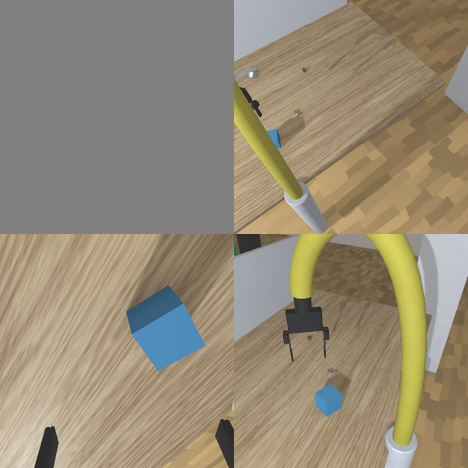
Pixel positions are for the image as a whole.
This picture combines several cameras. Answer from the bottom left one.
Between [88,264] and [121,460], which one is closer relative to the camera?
[88,264]

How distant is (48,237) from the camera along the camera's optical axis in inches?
9.15

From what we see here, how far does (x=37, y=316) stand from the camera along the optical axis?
0.277 metres

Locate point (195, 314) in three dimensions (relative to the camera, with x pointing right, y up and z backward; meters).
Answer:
(0.099, 0.047, -0.289)

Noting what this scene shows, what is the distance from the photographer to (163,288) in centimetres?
26.7

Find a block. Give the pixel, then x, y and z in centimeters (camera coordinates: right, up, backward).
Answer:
(164, 328), at (4.8, 2.2, -23.1)

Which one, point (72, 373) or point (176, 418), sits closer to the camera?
point (72, 373)

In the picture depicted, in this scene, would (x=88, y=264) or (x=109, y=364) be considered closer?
(x=88, y=264)

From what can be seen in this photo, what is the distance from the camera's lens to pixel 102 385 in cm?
34.4

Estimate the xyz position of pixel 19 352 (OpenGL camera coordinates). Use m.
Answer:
(-0.129, -0.002, -0.303)

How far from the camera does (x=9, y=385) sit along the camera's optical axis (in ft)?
1.088

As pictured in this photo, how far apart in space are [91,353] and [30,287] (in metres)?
0.111

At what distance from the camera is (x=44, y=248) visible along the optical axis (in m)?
0.238

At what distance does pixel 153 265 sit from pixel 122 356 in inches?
4.88

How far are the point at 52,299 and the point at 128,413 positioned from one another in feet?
0.722

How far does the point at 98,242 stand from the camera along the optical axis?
0.237m

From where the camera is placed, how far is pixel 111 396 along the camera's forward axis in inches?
14.02

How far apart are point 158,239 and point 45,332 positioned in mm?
171
